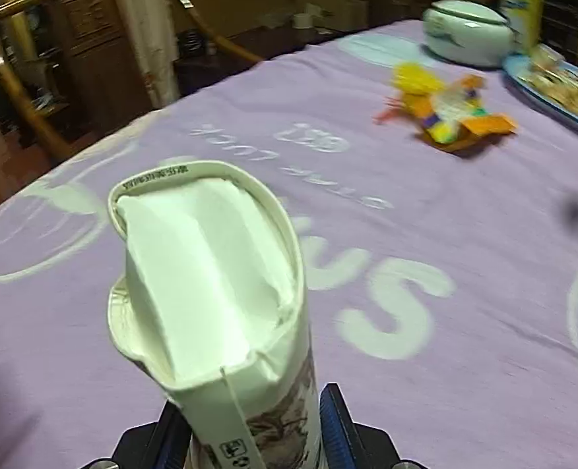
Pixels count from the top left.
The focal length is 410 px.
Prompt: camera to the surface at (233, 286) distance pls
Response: About 67 mm

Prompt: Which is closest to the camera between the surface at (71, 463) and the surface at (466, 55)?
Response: The surface at (71, 463)

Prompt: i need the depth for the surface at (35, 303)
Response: About 214 mm

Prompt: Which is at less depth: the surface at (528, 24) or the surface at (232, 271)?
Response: The surface at (232, 271)

